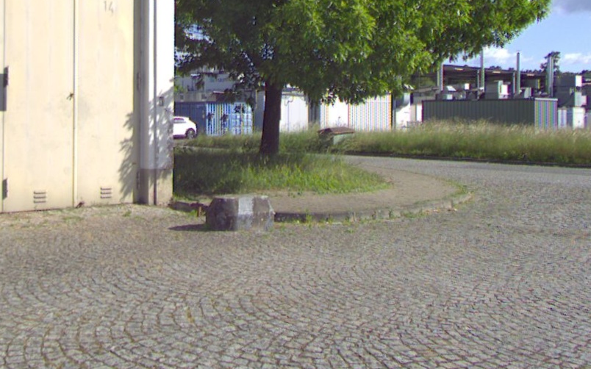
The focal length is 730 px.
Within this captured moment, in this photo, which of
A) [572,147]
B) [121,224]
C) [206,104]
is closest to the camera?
[121,224]

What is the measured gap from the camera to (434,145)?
3337 centimetres

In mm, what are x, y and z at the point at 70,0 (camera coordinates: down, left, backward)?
(-2436, 3068, -9582)

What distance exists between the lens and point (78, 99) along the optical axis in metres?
9.80

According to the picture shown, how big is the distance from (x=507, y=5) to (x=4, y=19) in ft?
36.1

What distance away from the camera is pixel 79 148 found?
9.85m

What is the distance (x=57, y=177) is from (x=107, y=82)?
152 centimetres

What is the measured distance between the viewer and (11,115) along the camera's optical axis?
906cm

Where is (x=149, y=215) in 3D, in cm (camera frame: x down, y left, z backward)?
(42, 193, -965)

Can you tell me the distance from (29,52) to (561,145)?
2470 centimetres

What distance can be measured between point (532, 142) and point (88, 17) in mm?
24083

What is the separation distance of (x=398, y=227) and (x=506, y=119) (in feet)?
100

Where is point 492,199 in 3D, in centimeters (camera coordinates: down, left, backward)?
(22, -352, -1476)

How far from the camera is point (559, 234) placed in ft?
32.8

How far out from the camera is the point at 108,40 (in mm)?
10092

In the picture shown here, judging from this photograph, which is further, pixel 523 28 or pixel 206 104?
pixel 206 104

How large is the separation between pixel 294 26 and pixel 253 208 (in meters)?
4.38

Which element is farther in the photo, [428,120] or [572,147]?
[428,120]

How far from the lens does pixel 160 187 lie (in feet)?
35.4

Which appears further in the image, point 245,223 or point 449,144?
point 449,144

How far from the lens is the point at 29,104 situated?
9239 mm

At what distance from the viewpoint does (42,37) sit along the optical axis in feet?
30.5

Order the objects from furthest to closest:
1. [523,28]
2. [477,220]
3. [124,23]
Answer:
[523,28] → [477,220] → [124,23]
